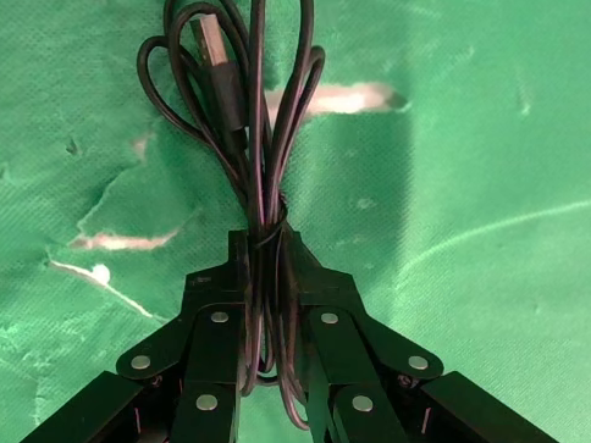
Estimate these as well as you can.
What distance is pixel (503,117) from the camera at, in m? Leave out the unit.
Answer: 0.178
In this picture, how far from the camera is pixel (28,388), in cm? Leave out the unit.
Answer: 16.2
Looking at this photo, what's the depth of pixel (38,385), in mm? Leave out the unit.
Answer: 162
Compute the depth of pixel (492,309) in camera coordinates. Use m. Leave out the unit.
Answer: 0.200
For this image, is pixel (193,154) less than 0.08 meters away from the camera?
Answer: No.
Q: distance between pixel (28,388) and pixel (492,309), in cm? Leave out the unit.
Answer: 16.3
